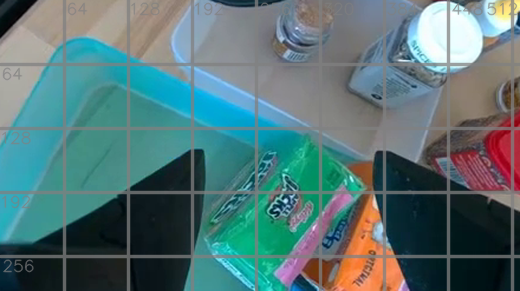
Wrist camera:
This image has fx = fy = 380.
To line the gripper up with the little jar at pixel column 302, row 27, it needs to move 22 millimeters to the right.
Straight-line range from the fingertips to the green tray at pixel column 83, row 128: 230 millimeters.
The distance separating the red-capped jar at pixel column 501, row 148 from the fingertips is 213 millimeters.
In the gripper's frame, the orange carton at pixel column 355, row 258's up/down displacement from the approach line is 75 millimeters down.
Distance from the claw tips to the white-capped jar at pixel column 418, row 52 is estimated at 165 millimeters.
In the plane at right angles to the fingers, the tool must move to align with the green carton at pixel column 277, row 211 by 1 millimeter to the left and 53 millimeters down.
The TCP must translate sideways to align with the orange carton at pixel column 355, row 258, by 35 millimeters to the right.
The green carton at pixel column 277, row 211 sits 175 millimeters from the camera.
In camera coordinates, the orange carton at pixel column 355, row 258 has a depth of 178 millimeters.
